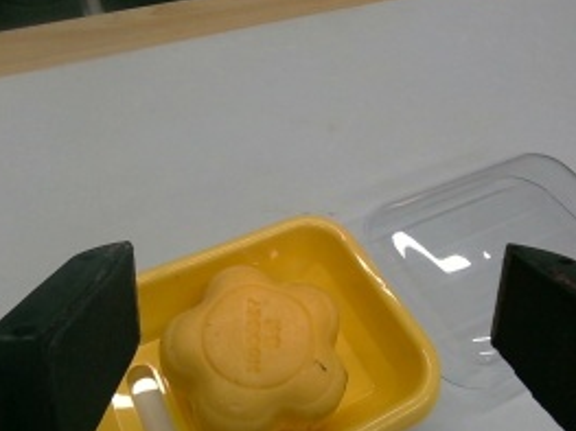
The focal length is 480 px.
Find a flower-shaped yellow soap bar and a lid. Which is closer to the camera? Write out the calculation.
Flower-shaped yellow soap bar: pixel (248, 357), depth ≈ 15.4 cm
Lid: pixel (439, 235), depth ≈ 24.9 cm
Comparison: 15.4 < 24.9
Answer: flower-shaped yellow soap bar
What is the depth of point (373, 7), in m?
0.389
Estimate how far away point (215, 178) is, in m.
0.263
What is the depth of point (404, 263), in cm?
23.7
